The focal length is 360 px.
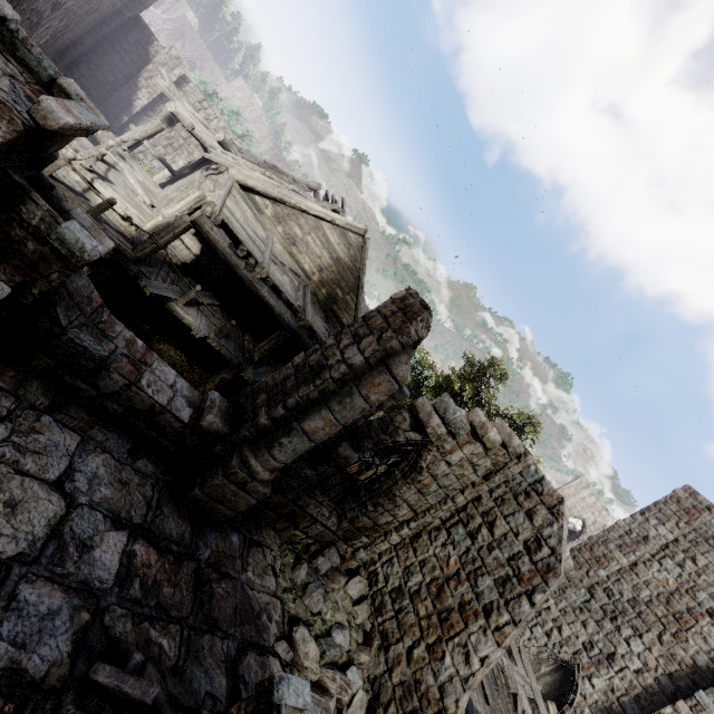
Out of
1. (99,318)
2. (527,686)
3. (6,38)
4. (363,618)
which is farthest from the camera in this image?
(527,686)

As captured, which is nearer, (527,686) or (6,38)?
(6,38)

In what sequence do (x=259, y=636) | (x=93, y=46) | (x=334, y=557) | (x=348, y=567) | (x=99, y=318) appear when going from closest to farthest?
(x=99, y=318) < (x=259, y=636) < (x=334, y=557) < (x=348, y=567) < (x=93, y=46)

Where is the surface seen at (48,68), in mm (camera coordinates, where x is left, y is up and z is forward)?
(3547, 3316, 4105)

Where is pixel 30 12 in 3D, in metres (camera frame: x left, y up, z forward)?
(13.07, 13.78, 14.30)

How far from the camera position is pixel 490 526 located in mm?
8578

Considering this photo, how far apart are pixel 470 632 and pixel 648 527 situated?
1214 centimetres

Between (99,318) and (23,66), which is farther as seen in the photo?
(99,318)

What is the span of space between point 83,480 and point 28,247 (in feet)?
10.0

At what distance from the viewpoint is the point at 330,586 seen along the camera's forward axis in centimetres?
815

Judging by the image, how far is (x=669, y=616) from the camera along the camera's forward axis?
1291 cm

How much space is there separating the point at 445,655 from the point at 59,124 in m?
10.4

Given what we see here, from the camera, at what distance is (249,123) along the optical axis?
6700cm

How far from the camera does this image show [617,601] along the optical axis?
1388cm

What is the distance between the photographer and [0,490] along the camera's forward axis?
3977 mm

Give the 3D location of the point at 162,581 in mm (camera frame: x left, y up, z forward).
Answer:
(2765, -3193, 5070)

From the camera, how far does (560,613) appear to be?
14500mm

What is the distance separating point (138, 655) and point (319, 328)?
10.7 m

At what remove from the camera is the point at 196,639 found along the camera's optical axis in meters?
5.04

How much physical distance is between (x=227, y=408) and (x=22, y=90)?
5048 mm

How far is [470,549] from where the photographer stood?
8445 mm

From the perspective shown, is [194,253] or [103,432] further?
[194,253]

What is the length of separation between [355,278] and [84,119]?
11206 mm
